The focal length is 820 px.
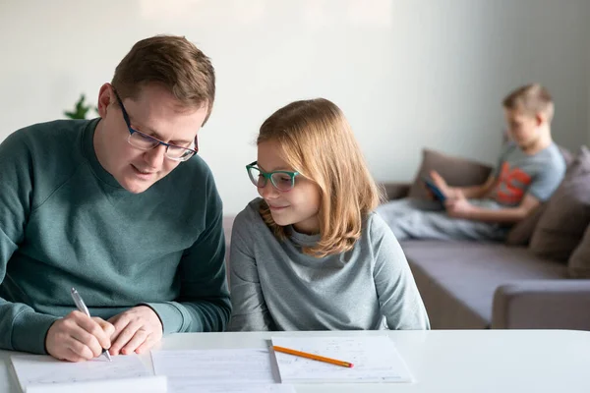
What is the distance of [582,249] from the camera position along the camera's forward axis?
2.99 m

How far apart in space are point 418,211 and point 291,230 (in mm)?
2303

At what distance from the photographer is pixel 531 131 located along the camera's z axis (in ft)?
12.3

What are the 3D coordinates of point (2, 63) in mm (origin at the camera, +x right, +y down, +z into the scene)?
(-1658, -755, 4625)

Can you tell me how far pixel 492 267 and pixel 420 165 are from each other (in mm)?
1442

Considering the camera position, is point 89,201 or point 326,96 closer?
point 89,201

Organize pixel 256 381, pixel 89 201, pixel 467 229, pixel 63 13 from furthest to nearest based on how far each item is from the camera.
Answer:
pixel 63 13, pixel 467 229, pixel 89 201, pixel 256 381

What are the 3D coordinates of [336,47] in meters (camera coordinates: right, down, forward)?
(0.25, -0.89, 4.88)

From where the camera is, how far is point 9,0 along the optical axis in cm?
459

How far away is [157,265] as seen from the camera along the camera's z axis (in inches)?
66.4

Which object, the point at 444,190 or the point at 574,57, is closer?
the point at 444,190

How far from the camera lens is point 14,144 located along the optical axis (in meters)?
1.58

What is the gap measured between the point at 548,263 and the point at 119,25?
275 centimetres

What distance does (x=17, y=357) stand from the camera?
1402mm

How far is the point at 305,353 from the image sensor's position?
1.43 m

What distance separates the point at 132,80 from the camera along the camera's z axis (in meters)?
1.49

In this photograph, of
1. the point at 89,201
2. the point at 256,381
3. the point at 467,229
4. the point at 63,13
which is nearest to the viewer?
the point at 256,381

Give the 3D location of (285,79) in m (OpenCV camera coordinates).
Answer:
(-0.06, -0.70, 4.87)

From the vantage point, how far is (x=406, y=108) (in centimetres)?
498

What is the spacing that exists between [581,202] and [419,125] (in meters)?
1.87

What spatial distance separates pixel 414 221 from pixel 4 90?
245cm

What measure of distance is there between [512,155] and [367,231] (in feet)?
7.79

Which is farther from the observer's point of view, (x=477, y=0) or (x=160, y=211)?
(x=477, y=0)
